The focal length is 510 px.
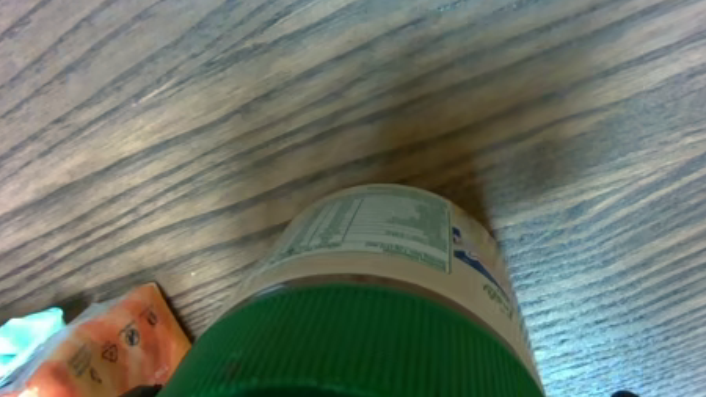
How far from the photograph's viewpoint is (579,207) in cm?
12.8

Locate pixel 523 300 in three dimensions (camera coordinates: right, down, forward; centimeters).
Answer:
(4.8, 2.8, 13.8)

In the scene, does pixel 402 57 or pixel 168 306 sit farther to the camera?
pixel 168 306

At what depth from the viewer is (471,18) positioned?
0.393 ft

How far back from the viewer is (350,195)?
0.418 feet

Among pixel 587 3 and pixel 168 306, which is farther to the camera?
pixel 168 306

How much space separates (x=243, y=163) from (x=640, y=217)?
0.10m

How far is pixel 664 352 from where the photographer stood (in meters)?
0.14

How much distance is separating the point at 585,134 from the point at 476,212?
3.3 centimetres

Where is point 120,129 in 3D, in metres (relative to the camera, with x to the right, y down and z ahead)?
(-0.062, -0.018, 0.142)

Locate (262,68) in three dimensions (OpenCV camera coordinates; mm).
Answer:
(-22, -32, 131)

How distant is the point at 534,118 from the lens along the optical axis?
4.86 inches

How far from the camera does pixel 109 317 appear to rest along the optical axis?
13.5 cm

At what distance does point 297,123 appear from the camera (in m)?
0.13

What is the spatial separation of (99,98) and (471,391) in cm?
12.3

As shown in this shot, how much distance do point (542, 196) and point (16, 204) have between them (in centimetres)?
14.9

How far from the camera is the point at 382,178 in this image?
0.13 metres

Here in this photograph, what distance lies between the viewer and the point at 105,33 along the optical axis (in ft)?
0.45

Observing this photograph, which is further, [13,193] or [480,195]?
[13,193]

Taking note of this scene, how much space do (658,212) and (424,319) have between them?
85 millimetres

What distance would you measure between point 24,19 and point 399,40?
0.10 m
